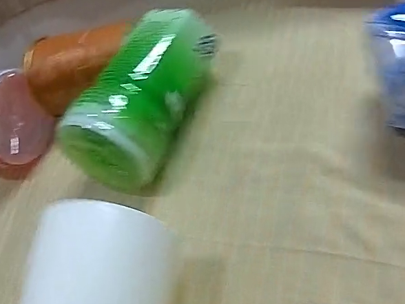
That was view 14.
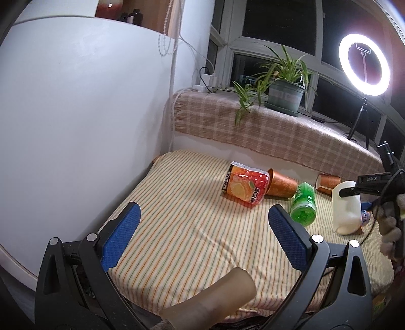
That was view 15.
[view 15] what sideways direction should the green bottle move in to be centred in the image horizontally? left
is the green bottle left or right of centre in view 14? left
